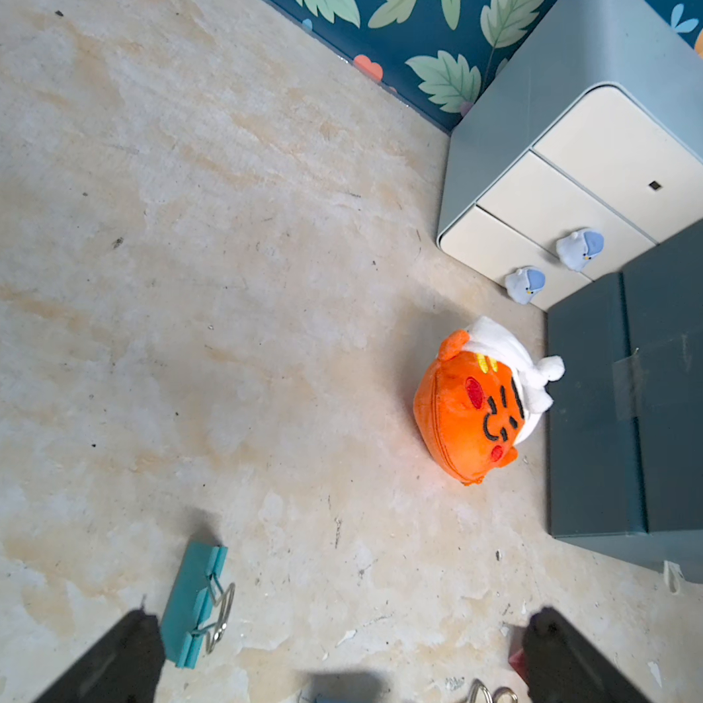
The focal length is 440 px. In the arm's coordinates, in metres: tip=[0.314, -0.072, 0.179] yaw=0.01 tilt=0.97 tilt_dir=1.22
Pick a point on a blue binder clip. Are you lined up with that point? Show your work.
Blue binder clip: at (201, 595)
Where the gripper would land if lowered vertically: (214, 605)
Error right in the picture ≈ -0.007 m
Error up in the picture ≈ 0.005 m
Picture right, in the arm's axes = (cos(yaw), sin(yaw)) = (cos(0.01), sin(0.01)) = (1.000, 0.010)
Picture up, in the arm's axes = (-sin(yaw), cos(yaw)) = (-0.010, 1.000)
Move = error right · picture right + error up · picture up = -0.007 · (1.000, 0.010) + 0.005 · (-0.010, 1.000) = (-0.007, 0.005) m
Target = tip + move = (0.314, -0.072) + (-0.007, 0.005) = (0.307, -0.067) m
Length of the move = √((-0.007)² + 0.005²) = 0.009 m
Lined up (within 0.02 m)? 0.009 < 0.02, so yes
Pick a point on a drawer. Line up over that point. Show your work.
Drawer: at (536, 201)
Where the gripper would land if lowered vertically: (214, 605)
Error right in the picture ≈ 0.192 m
Error up in the picture ≈ 0.257 m
Picture right, in the arm's axes = (cos(yaw), sin(yaw)) = (cos(0.01), sin(0.01)) = (1.000, 0.010)
Picture up, in the arm's axes = (-sin(yaw), cos(yaw)) = (-0.010, 1.000)
Move = error right · picture right + error up · picture up = 0.192 · (1.000, 0.010) + 0.257 · (-0.010, 1.000) = (0.189, 0.259) m
Target = tip + move = (0.314, -0.072) + (0.189, 0.259) = (0.503, 0.187) m
Length of the move = √(0.189² + 0.259²) = 0.321 m
Lined up before the move (within 0.02 m)? 0.321 ≥ 0.02, so no
